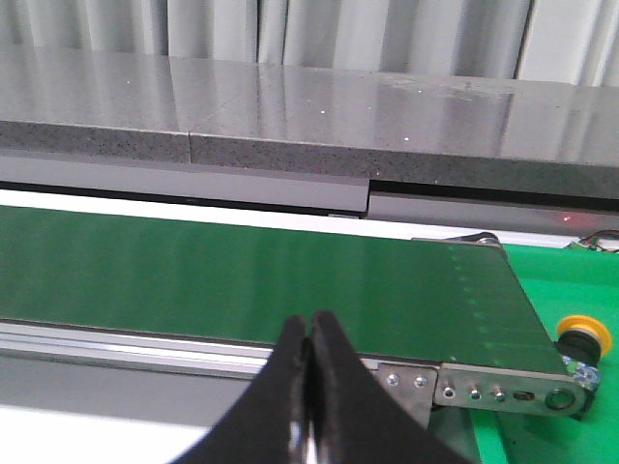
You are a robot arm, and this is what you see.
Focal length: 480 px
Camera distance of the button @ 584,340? 358 mm
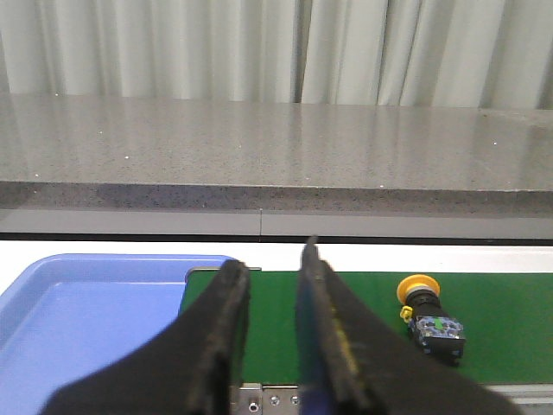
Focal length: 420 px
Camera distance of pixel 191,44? 1105 mm
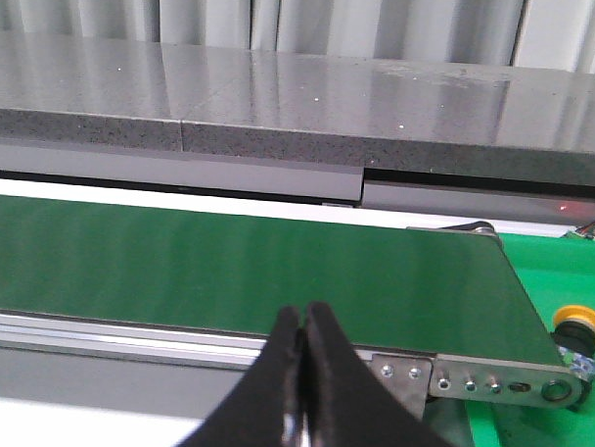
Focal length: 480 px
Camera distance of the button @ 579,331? 359 mm
